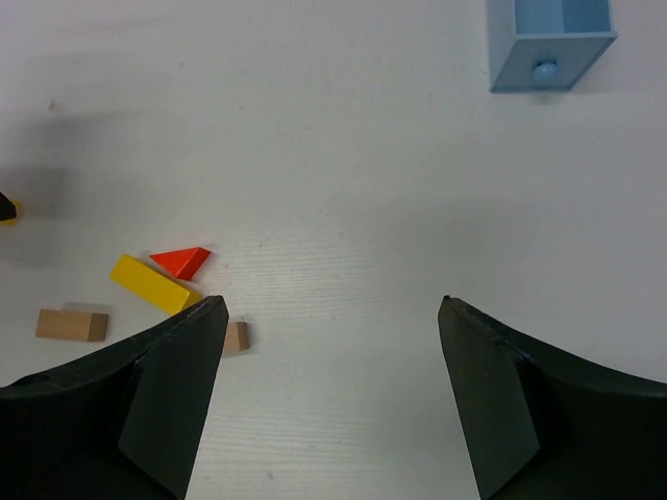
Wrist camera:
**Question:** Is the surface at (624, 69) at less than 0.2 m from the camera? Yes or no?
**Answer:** no

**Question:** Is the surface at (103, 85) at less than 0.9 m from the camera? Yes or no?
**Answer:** yes

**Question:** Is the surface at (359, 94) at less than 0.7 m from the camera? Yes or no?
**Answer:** yes

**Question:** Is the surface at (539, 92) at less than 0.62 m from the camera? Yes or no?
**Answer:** yes

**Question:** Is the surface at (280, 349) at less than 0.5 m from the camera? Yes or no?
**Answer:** yes

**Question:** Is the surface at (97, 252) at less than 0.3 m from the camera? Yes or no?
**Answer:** no

